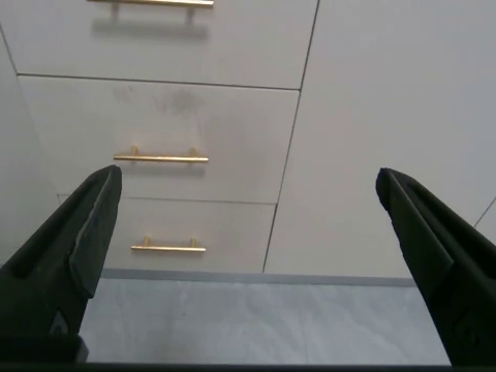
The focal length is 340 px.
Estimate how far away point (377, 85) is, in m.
0.500
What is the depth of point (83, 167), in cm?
59.3
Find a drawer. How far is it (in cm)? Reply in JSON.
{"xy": [236, 44], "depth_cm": 45.7}
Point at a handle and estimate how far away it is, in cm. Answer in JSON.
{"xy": [147, 247], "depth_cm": 71.7}
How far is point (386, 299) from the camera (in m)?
0.811
